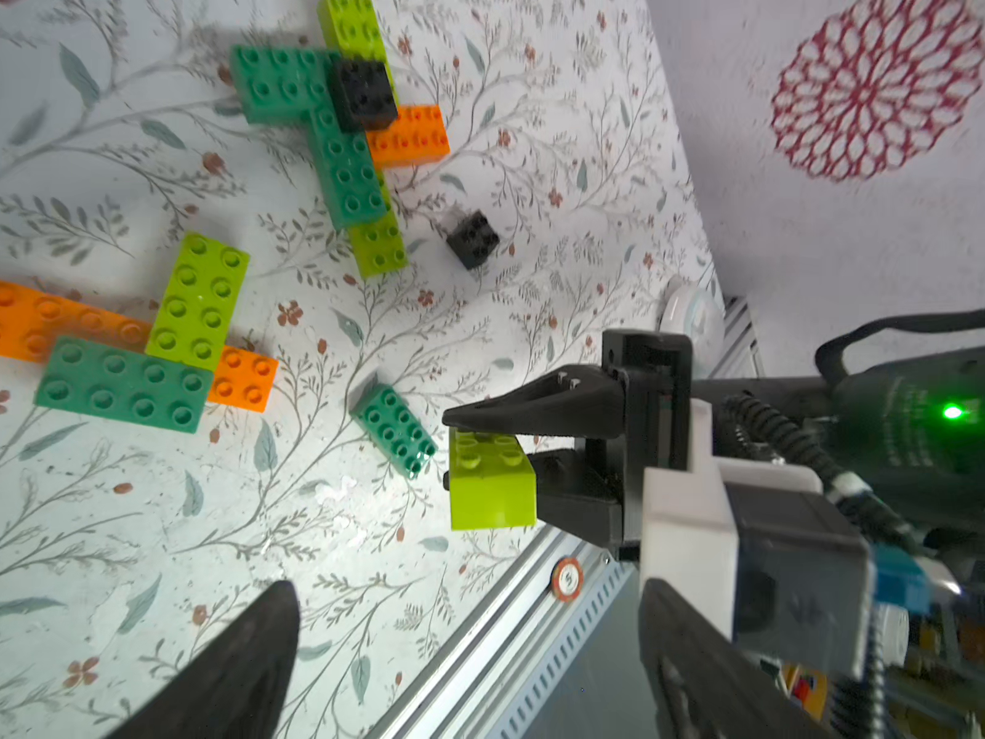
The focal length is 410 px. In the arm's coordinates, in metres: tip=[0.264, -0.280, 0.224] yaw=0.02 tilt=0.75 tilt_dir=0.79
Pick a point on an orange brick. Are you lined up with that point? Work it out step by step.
Orange brick: pixel (412, 142)
Going straight down, the gripper lands at: (292, 454)
Error right in the picture ~ 0.069 m
Error up in the picture ~ 0.203 m
Picture right, in the arm's axes = (cos(yaw), sin(yaw)) = (cos(0.02), sin(0.02)) = (1.000, 0.020)
Picture up, in the arm's axes = (-sin(yaw), cos(yaw)) = (-0.020, 1.000)
Move = error right * picture right + error up * picture up = 0.069 * (1.000, 0.020) + 0.203 * (-0.020, 1.000) = (0.065, 0.204) m
Target = tip + move = (0.264, -0.280) + (0.065, 0.204) = (0.329, -0.076) m
Length of the move = sqrt(0.065**2 + 0.204**2) = 0.214 m
Lined up (within 0.02 m)? 0.214 >= 0.02, so no
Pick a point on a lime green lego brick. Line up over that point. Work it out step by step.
Lime green lego brick: pixel (190, 329)
Going straight down, the gripper lands at: (292, 454)
Error right in the picture ~ -0.058 m
Error up in the picture ~ 0.072 m
Picture right, in the arm's axes = (cos(yaw), sin(yaw)) = (cos(0.02), sin(0.02)) = (1.000, 0.020)
Picture up, in the arm's axes = (-sin(yaw), cos(yaw)) = (-0.020, 1.000)
Move = error right * picture right + error up * picture up = -0.058 * (1.000, 0.020) + 0.072 * (-0.020, 1.000) = (-0.059, 0.071) m
Target = tip + move = (0.264, -0.280) + (-0.059, 0.071) = (0.205, -0.209) m
Length of the move = sqrt((-0.059)**2 + 0.071**2) = 0.092 m
Lined up already (within 0.02 m)? 0.092 >= 0.02, so no
